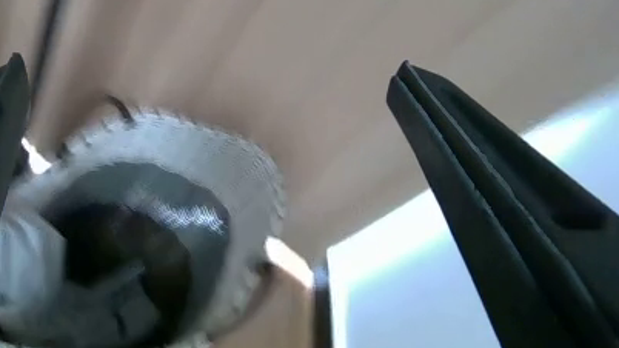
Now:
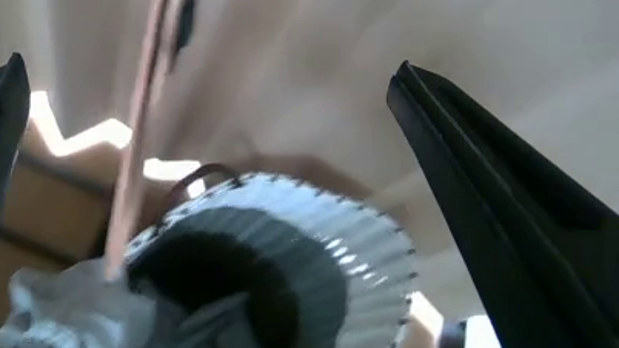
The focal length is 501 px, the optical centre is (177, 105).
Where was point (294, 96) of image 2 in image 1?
[173, 35]
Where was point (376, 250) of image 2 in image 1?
[251, 174]
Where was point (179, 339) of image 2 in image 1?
[84, 309]
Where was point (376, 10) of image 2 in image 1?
out of view
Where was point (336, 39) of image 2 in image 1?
out of view
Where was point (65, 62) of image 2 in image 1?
out of view
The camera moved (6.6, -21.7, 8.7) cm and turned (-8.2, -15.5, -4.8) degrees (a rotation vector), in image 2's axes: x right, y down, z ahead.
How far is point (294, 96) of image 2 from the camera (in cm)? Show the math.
Match in image 1: (173, 35)
Lens distortion: small
Corrected for the turn = (173, 35) rotated by (8.2, 15.5, 4.8) degrees = (323, -39)
Shift in y = -39 − 96 = -135 px
Pixels from centre = -39 − 105 = -144 px
Depth = (focal length × move down − pixels from centre × move ahead) / shift = (501 × (-21.7) − (-144) × 8.7) / (-135) = (-10871.7 − (-1252.8)) / (-135) = -9618.9 / (-135) = 71.3 cm
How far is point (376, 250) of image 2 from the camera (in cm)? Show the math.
Match in image 1: (251, 174)
Lens distortion: small
Corrected for the turn = (251, 174) rotated by (8.2, 15.5, 4.8) degrees = (394, 116)
Shift in y = 116 − 250 = -134 px
Pixels from centre = 116 − 105 = 11 px
Depth = (focal length × move down − pixels from centre × move ahead) / shift = (501 × (-21.7) − 11 × 8.7) / (-134) = (-10871.7 − 95.7) / (-134) = -10967.4 / (-134) = 81.8 cm
